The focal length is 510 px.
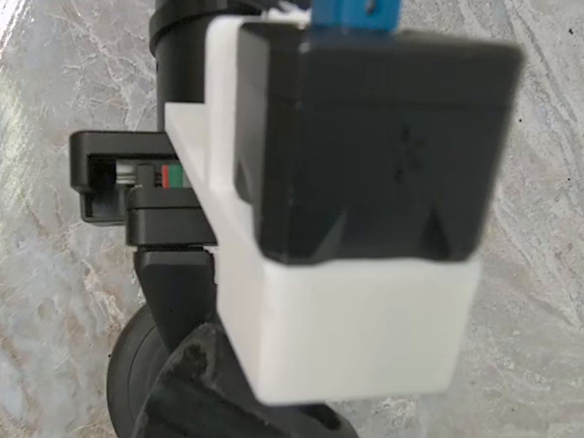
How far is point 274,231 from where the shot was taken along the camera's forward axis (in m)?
0.066

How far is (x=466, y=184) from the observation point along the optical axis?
68 mm

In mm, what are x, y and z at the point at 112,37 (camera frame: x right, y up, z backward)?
(-113, 104, -321)

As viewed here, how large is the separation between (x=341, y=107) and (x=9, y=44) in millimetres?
307

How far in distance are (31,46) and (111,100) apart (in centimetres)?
5.3

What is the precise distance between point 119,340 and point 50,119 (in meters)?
0.130

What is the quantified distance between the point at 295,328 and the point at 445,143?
0.029 meters

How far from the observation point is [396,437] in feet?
1.177

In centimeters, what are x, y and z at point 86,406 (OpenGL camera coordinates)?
(-12.3, -10.4, -29.2)

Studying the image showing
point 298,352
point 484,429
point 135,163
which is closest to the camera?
point 298,352

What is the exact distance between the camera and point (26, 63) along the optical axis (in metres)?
0.302

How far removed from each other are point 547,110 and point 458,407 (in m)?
0.232

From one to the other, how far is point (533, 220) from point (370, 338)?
15.34 inches

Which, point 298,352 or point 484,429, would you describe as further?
point 484,429

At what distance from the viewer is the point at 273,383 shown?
0.235 ft

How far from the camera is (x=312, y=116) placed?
0.061 m

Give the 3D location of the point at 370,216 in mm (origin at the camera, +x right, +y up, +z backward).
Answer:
(10, 0, -67)

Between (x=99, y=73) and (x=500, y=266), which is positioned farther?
(x=500, y=266)

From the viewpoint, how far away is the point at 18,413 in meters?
0.279

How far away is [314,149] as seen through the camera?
0.062m

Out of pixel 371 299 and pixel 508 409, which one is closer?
pixel 371 299

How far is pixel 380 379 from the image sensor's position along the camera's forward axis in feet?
0.249

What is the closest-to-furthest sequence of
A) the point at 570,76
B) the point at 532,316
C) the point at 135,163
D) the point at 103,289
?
the point at 135,163, the point at 103,289, the point at 532,316, the point at 570,76
